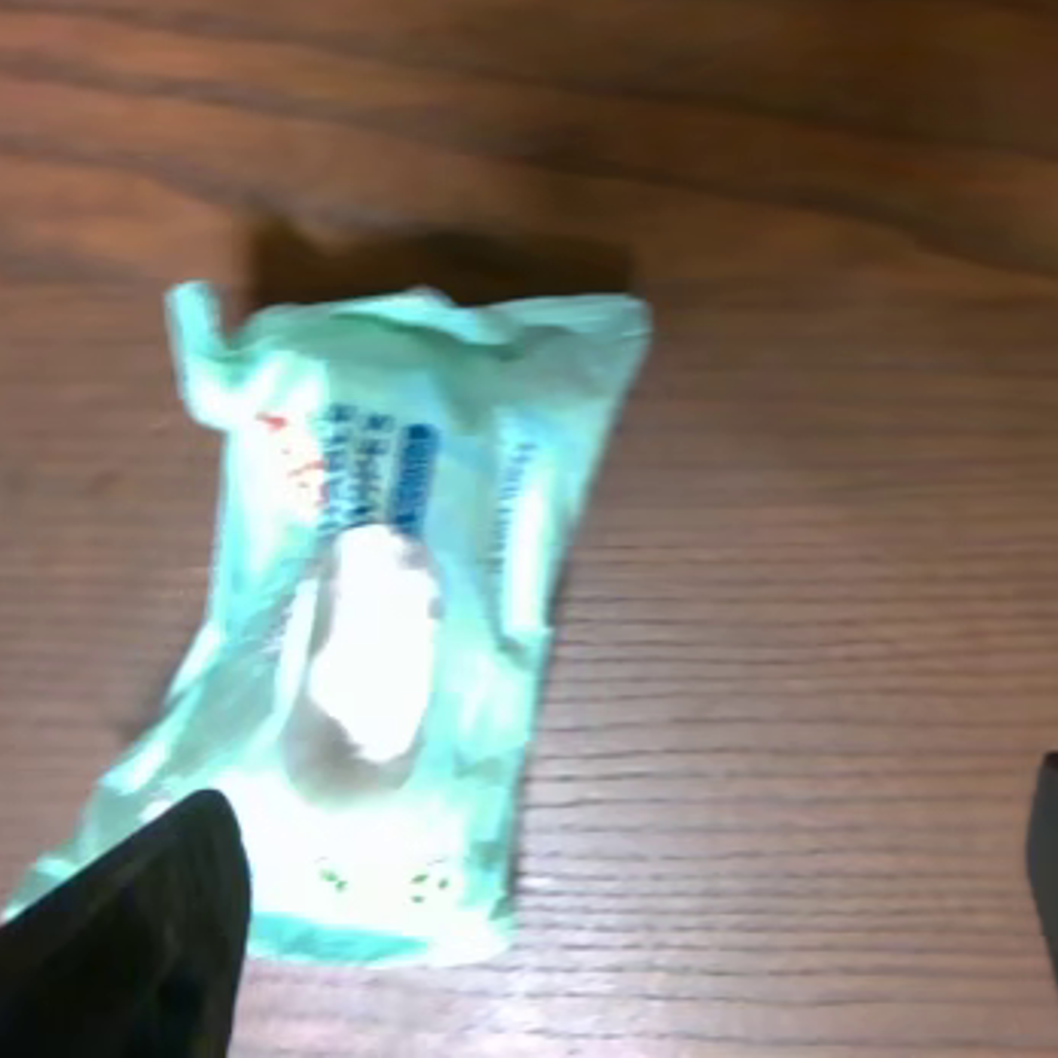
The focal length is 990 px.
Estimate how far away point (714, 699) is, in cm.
19.0
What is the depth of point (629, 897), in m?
0.194
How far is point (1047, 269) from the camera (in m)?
0.182
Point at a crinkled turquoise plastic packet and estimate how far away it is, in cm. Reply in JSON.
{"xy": [410, 407], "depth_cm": 14.4}
